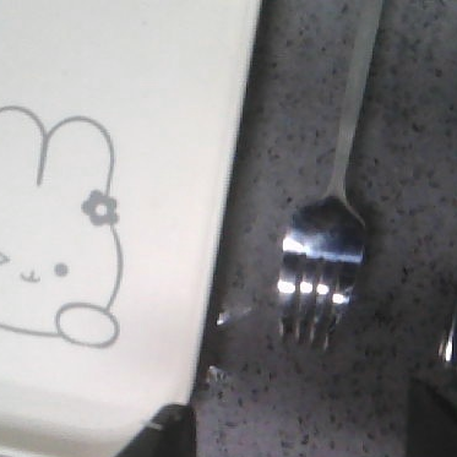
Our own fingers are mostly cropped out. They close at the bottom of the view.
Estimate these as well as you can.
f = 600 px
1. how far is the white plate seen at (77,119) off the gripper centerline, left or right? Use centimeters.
left: 7.2
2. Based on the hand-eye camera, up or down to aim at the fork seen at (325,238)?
up
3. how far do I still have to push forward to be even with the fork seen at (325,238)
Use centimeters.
8.7
